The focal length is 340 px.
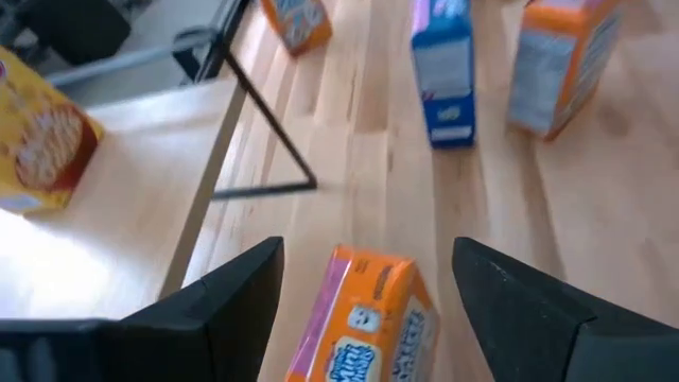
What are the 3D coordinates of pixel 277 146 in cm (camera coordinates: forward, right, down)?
(41.2, -7.7, -5.6)

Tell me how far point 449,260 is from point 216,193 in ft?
0.883

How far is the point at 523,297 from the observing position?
71 millimetres

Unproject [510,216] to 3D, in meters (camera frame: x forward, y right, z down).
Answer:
(0.278, 0.137, 0.019)

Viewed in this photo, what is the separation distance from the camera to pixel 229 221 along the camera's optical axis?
37.3cm

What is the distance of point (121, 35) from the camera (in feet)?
10.470

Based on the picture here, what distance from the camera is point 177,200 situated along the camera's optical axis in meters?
0.193

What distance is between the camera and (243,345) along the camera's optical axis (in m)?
0.074

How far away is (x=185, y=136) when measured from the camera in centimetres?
22.2

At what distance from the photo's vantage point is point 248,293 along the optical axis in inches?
2.99

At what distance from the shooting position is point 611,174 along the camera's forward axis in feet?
0.882

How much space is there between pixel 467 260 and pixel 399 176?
24.1 centimetres

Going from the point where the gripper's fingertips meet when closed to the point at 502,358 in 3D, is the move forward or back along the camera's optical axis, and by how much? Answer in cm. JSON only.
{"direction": "back", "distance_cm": 3.0}

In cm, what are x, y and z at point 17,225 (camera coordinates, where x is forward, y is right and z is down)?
(23.0, -21.9, 2.1)

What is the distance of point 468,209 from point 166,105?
0.253 m

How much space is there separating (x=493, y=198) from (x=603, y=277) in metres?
0.093

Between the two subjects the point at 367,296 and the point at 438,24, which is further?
the point at 438,24

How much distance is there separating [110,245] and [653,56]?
45.9cm

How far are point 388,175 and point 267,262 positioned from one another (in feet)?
0.854

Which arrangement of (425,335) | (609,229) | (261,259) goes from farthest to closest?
(609,229) → (425,335) → (261,259)

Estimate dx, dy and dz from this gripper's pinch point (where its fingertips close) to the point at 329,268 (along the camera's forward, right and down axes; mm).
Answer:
(59, -16, 18)

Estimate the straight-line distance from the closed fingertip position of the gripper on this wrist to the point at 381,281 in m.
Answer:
0.053

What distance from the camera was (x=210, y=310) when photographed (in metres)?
0.062

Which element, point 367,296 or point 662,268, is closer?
point 367,296

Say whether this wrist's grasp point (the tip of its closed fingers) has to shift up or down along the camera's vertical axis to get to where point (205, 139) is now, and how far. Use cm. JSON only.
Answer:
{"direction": "up", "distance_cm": 5.3}

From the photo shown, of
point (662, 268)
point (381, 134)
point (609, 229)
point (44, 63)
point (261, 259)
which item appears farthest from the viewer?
point (44, 63)

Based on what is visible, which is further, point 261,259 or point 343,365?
point 343,365
